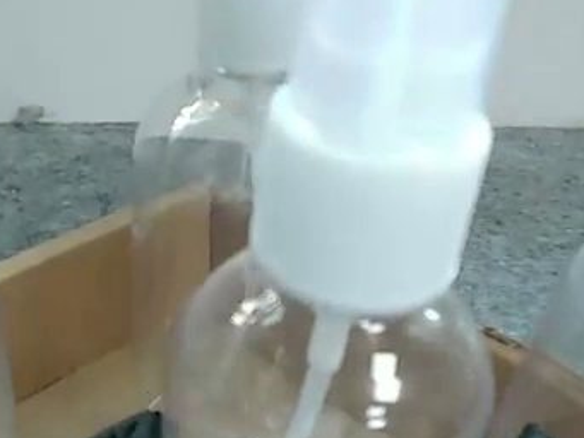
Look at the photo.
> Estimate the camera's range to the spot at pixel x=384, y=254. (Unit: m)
0.080m
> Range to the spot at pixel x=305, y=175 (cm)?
7.8cm
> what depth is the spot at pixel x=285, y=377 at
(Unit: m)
0.089m
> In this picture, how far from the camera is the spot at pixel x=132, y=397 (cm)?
19.6cm
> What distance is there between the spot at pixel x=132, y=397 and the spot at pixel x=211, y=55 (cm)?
10.8cm
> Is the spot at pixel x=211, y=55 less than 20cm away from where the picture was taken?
Yes
